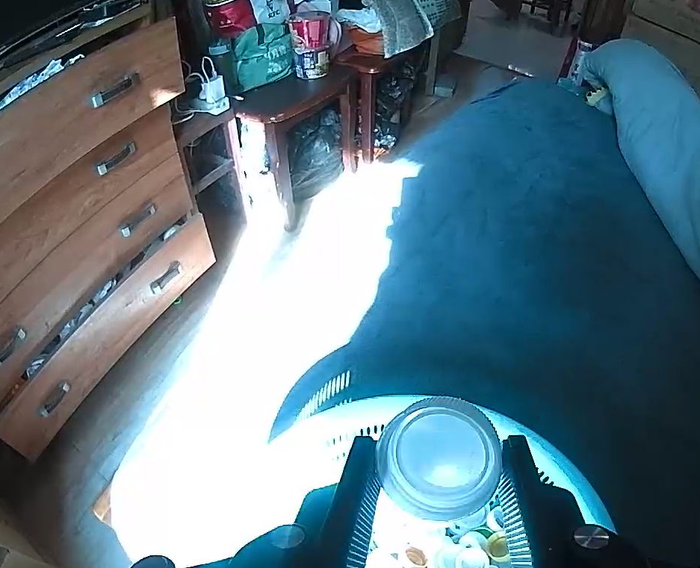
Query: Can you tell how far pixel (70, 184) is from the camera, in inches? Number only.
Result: 32.2
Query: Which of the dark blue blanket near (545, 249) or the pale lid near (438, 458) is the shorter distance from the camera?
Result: pale lid
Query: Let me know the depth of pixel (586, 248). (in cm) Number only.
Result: 69.8
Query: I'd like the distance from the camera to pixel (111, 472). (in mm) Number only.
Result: 916
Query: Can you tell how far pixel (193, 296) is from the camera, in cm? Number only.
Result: 126.5
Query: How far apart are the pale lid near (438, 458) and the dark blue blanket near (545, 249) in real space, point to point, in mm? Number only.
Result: 660
